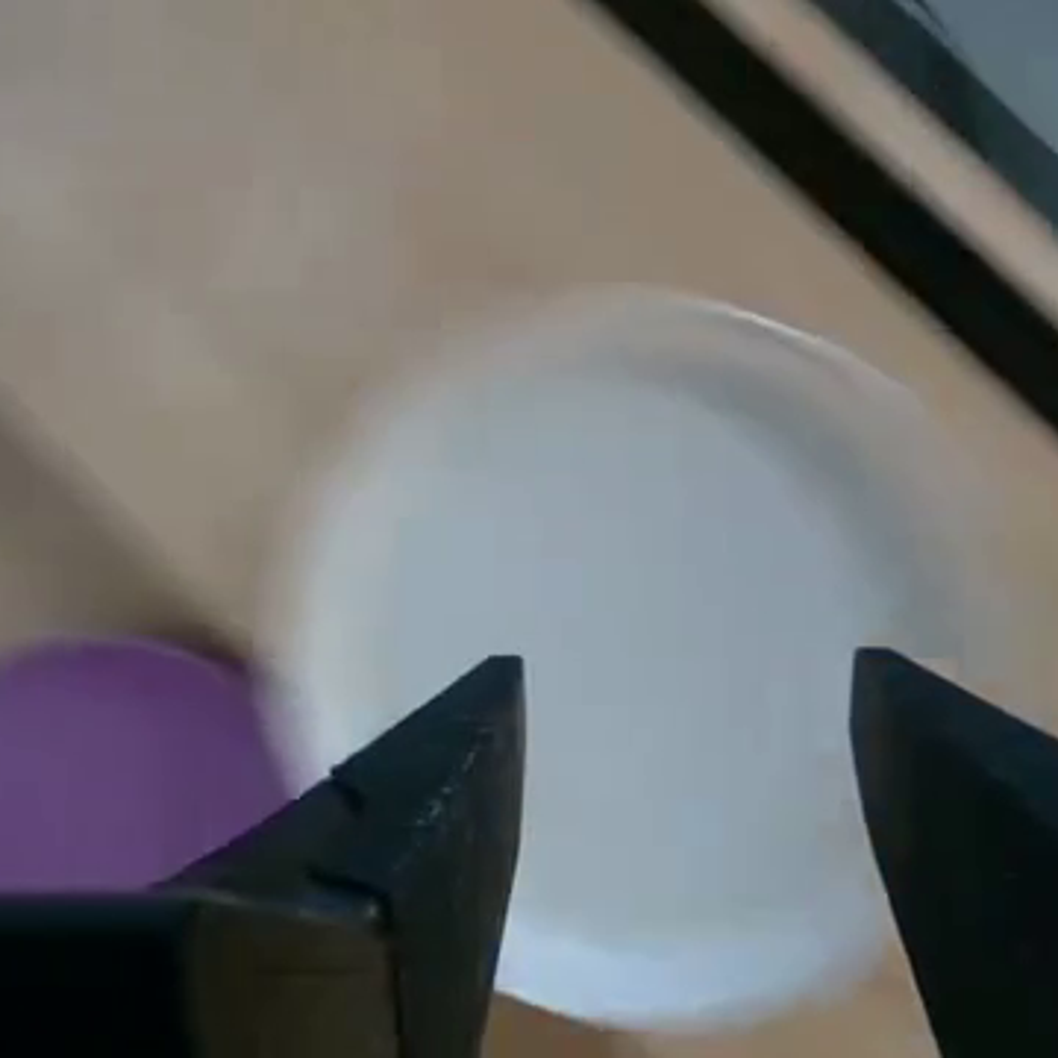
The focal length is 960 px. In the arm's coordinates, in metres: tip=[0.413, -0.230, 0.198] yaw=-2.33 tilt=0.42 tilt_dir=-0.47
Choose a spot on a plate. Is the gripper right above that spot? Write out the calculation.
Plate: at (627, 589)
Going straight down, the gripper lands at: (710, 623)
Error right in the image ≈ -0.023 m
Error up in the image ≈ 0.010 m
Image right, in the arm's axes = (cos(yaw), sin(yaw)) = (cos(-2.33), sin(-2.33)) = (-0.688, -0.725)
Image up, in the arm's axes = (-sin(yaw), cos(yaw)) = (0.725, -0.688)
Move = error right * image right + error up * image up = -0.023 * (-0.688, -0.725) + 0.010 * (0.725, -0.688) = (0.023, 0.010) m
Goal = tip + move = (0.413, -0.230) + (0.023, 0.010) = (0.436, -0.220) m
Length of the move = sqrt(0.023^2 + 0.010^2) = 0.025 m
Lined up (within 0.02 m)? 0.025 >= 0.02, so no
